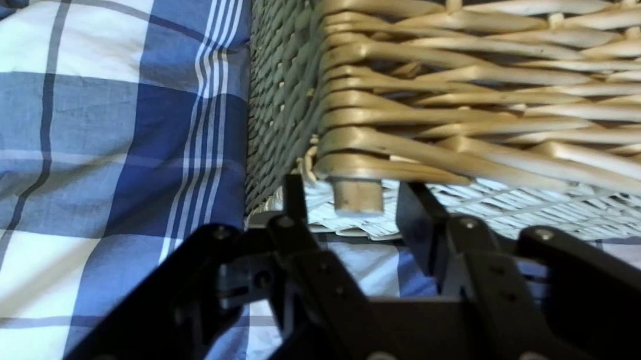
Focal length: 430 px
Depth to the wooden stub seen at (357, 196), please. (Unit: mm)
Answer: It's 154 mm away.
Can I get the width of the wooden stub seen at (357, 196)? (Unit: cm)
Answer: 1.2 cm wide.
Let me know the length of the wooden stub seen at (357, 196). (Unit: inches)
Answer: About 0.7 in, I think.
